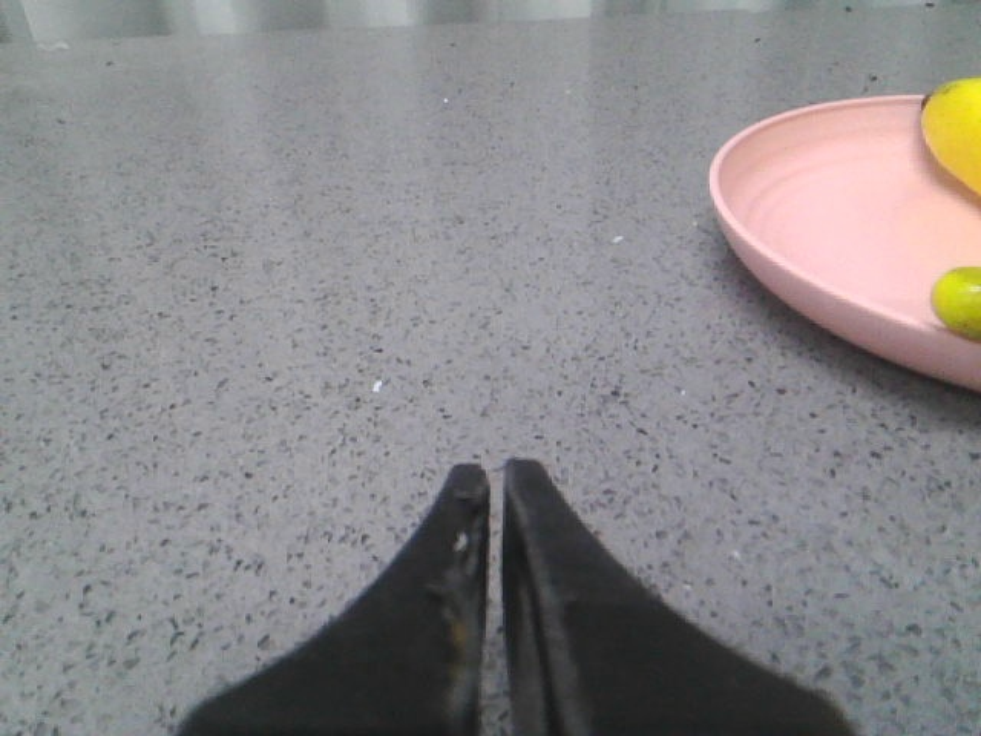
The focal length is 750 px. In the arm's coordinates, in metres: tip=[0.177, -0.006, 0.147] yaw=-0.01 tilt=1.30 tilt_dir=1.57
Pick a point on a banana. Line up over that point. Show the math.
Banana: pixel (958, 129)
Where the gripper would land: (485, 698)
Error right in the image ≈ 0.176 m
Error up in the image ≈ 0.206 m
Image right, in the arm's axes = (cos(yaw), sin(yaw)) = (cos(-0.01), sin(-0.01)) = (1.000, -0.010)
Image up, in the arm's axes = (-sin(yaw), cos(yaw)) = (0.010, 1.000)
Move = error right × image right + error up × image up = 0.176 × (1.000, -0.010) + 0.206 × (0.010, 1.000) = (0.178, 0.204) m
Goal = tip + move = (0.177, -0.006) + (0.178, 0.204) = (0.355, 0.198) m
Distance to move = √(0.178² + 0.204²) = 0.271 m
Already lined up (within 0.02 m)? 0.271 ≥ 0.02, so no
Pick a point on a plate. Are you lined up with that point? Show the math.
Plate: pixel (813, 230)
Where the gripper would land: (485, 698)
Error right in the image ≈ 0.120 m
Error up in the image ≈ 0.178 m
Image right, in the arm's axes = (cos(yaw), sin(yaw)) = (cos(-0.01), sin(-0.01)) = (1.000, -0.010)
Image up, in the arm's axes = (-sin(yaw), cos(yaw)) = (0.010, 1.000)
Move = error right × image right + error up × image up = 0.120 × (1.000, -0.010) + 0.178 × (0.010, 1.000) = (0.122, 0.177) m
Goal = tip + move = (0.177, -0.006) + (0.122, 0.177) = (0.299, 0.171) m
Distance to move = √(0.122² + 0.177²) = 0.215 m
Lined up (within 0.02 m)? 0.215 ≥ 0.02, so no
